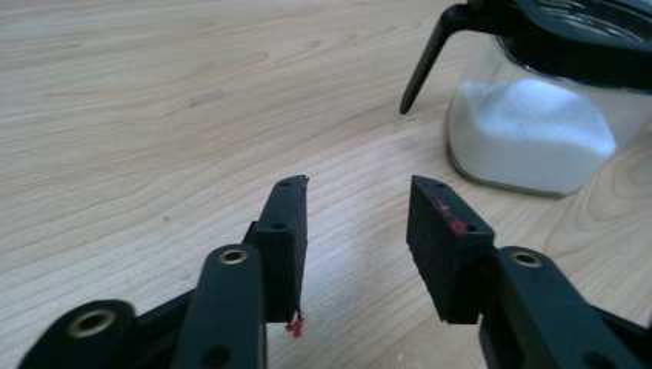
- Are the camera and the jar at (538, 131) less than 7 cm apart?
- No.
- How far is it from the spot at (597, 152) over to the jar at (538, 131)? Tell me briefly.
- About 3.0 cm, straight-line.
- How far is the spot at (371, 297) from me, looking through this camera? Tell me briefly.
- About 13.3 cm.
